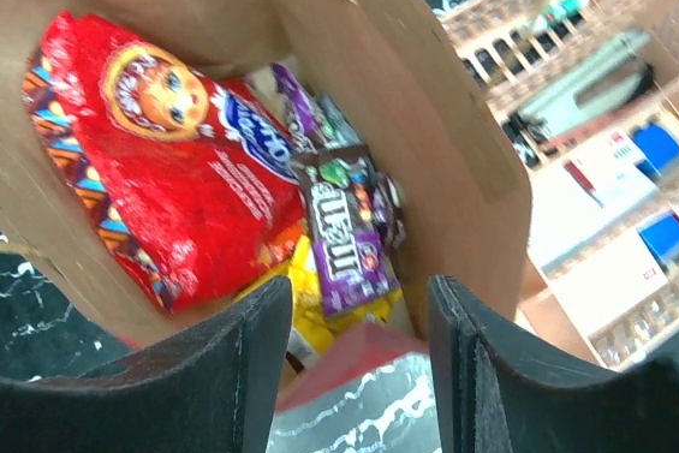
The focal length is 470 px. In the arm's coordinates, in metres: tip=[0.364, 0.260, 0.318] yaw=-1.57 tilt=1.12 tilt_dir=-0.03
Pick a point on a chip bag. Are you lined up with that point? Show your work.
Chip bag: pixel (172, 156)
Going straight down, the gripper lands at: (347, 320)
Gap right in the picture ≈ -0.113 m
Gap up in the picture ≈ 0.096 m
Picture right, in the arm's axes = (cos(yaw), sin(yaw)) = (cos(-1.57), sin(-1.57)) = (0.001, -1.000)
Picture up, in the arm's axes = (-sin(yaw), cos(yaw)) = (1.000, 0.001)
Move = gap right · picture right + gap up · picture up = -0.113 · (0.001, -1.000) + 0.096 · (1.000, 0.001) = (0.096, 0.113) m
Goal = tip + move = (0.364, 0.260) + (0.096, 0.113) = (0.460, 0.373) m
Length of the move = √(0.096² + 0.113²) = 0.148 m
Lined up (within 0.02 m)? 0.148 ≥ 0.02, so no
